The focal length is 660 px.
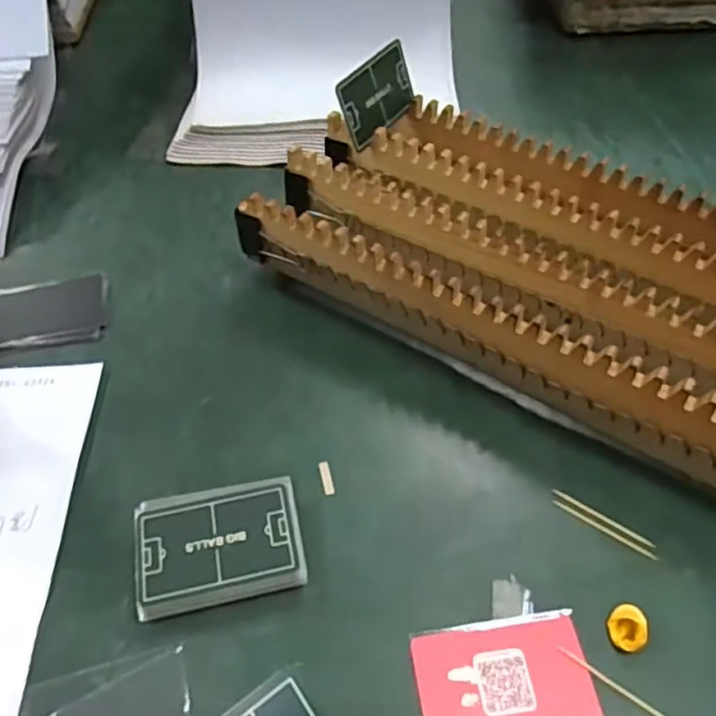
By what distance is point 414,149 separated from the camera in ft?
1.613

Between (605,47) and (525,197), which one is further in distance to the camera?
(605,47)

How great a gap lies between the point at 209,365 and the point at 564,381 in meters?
0.237

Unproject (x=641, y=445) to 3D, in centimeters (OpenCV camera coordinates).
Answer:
(16.5, 5.1, 38.2)

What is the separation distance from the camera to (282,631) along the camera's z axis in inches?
13.59

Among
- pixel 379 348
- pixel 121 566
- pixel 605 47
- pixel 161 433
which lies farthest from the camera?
pixel 605 47

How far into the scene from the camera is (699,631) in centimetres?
34.1

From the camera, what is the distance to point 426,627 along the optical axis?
347mm

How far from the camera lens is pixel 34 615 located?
0.349 metres

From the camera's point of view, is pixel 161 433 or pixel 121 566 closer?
pixel 121 566

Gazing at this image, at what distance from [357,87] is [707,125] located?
0.362 metres

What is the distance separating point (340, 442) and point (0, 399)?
0.229m

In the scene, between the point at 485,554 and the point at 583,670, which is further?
the point at 485,554

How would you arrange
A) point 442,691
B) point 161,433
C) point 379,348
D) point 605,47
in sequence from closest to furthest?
point 442,691 < point 161,433 < point 379,348 < point 605,47

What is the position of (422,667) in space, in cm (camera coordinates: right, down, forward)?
(3.3, 15.7, 33.3)

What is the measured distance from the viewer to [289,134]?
0.626 metres

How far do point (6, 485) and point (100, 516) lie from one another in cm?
6.5

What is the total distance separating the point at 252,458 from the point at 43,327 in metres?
0.198

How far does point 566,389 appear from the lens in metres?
0.386

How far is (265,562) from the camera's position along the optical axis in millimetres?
351

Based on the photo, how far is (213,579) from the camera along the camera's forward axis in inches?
13.57

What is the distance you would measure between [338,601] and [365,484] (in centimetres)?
7.0

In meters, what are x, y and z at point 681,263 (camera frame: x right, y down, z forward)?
(0.207, -0.060, 0.421)
